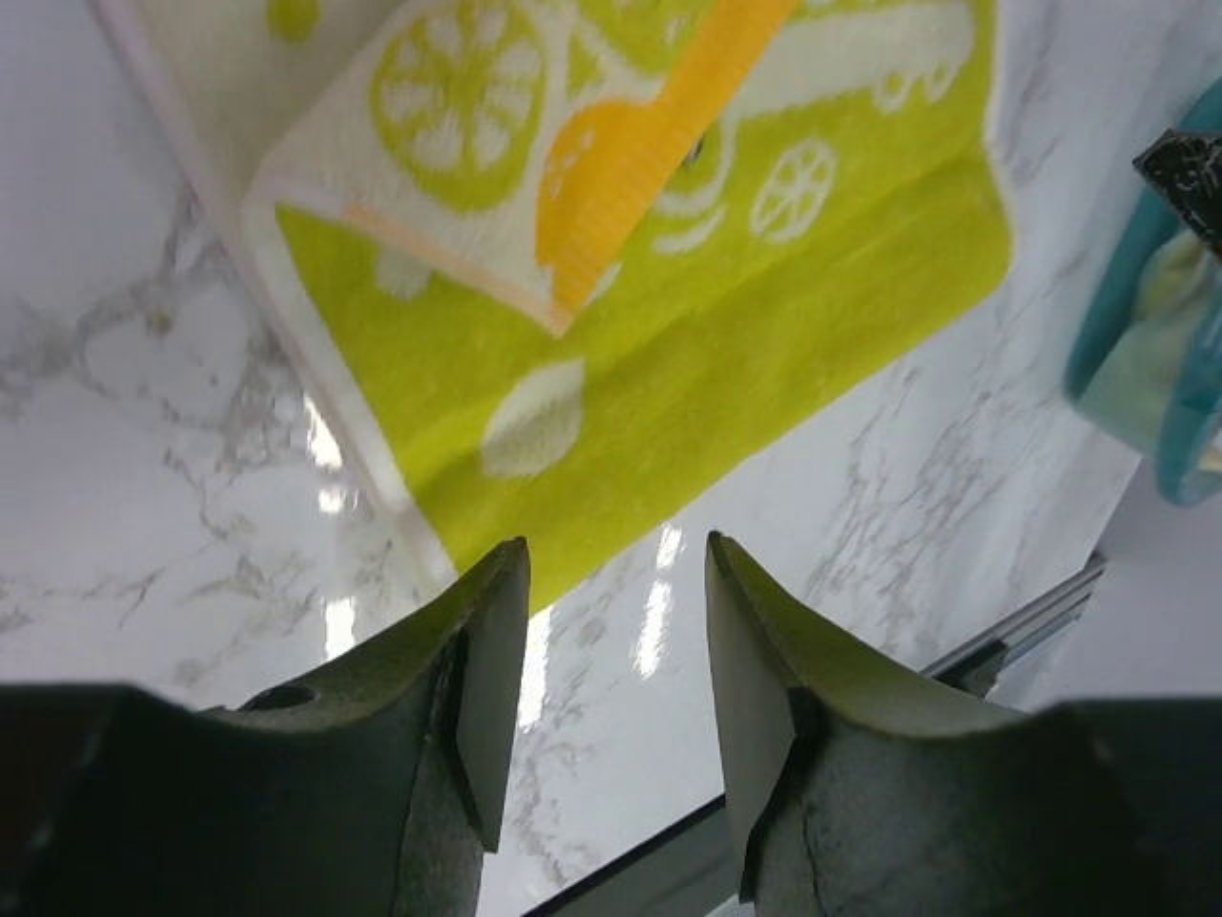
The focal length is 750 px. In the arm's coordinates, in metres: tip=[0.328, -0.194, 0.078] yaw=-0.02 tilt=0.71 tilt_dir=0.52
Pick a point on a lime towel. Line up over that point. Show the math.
Lime towel: pixel (764, 325)
Going straight down, the gripper lands at: (473, 435)
Gap right in the image ≈ 0.104 m
Gap up in the image ≈ 0.007 m
Image right, in the arm's axes = (cos(yaw), sin(yaw)) = (cos(-0.02), sin(-0.02)) = (1.000, -0.020)
Image up, in the arm's axes = (-sin(yaw), cos(yaw)) = (0.020, 1.000)
Move = gap right * image right + gap up * image up = 0.104 * (1.000, -0.020) + 0.007 * (0.020, 1.000) = (0.104, 0.005) m
New position = tip + move = (0.328, -0.194) + (0.104, 0.005) = (0.432, -0.189) m
Distance to move = sqrt(0.104^2 + 0.005^2) = 0.104 m
Lined up to begin with (within 0.02 m)? 0.104 >= 0.02, so no
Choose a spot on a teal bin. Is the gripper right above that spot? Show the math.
Teal bin: pixel (1146, 325)
Going straight down, the gripper lands at: (473, 435)
Gap right in the image ≈ 0.421 m
Gap up in the image ≈ -0.062 m (measured in the arm's xy plane; from this camera angle, the point appears above the landing spot)
Image right, in the arm's axes = (cos(yaw), sin(yaw)) = (cos(-0.02), sin(-0.02)) = (1.000, -0.020)
Image up, in the arm's axes = (-sin(yaw), cos(yaw)) = (0.020, 1.000)
Move = gap right * image right + gap up * image up = 0.421 * (1.000, -0.020) + (-0.062) * (0.020, 1.000) = (0.420, -0.070) m
New position = tip + move = (0.328, -0.194) + (0.420, -0.070) = (0.748, -0.264) m
Distance to move = sqrt(0.420^2 + (-0.070)^2) = 0.426 m
Lined up (within 0.02 m)? 0.426 >= 0.02, so no
